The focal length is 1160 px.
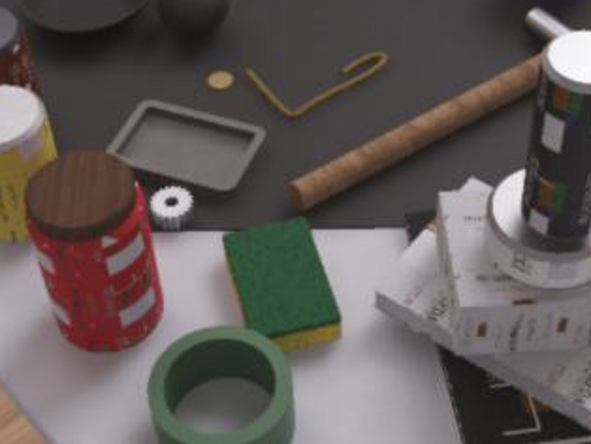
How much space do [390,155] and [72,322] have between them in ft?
0.972

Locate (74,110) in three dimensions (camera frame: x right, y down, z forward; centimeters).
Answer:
(-19.9, -10.1, 103.8)

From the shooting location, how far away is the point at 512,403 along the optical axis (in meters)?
0.803

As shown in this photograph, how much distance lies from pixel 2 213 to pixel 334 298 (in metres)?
0.269

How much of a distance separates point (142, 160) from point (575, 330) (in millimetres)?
394

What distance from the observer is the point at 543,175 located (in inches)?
28.24

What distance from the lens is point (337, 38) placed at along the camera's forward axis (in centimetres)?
108.8

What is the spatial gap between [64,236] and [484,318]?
0.282 meters

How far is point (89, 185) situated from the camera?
783 millimetres

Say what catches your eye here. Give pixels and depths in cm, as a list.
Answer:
- sponge [283, 285]: 86.5 cm
- jar [95, 251]: 77.1 cm
- box [544, 313]: 77.3 cm

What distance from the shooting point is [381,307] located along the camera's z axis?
85.8 cm

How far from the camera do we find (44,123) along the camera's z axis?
2.878 feet

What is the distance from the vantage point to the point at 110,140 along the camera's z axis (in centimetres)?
101.0

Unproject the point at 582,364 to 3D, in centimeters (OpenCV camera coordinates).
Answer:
(19.3, 9.5, 79.6)

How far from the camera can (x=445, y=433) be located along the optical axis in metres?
0.806
